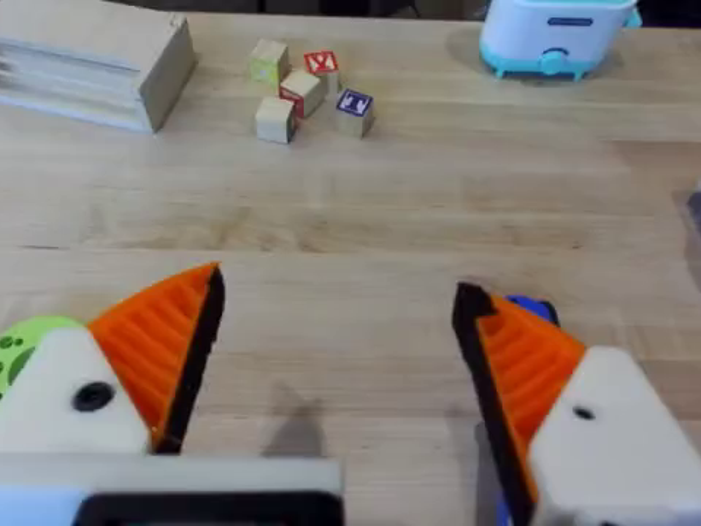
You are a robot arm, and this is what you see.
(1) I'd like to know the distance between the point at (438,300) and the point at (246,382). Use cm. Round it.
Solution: 17
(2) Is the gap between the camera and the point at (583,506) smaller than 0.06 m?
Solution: nope
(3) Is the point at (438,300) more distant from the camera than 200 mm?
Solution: yep
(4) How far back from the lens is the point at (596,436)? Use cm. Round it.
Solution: 12
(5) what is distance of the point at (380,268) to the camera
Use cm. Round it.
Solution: 45
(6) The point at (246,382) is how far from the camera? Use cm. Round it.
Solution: 40
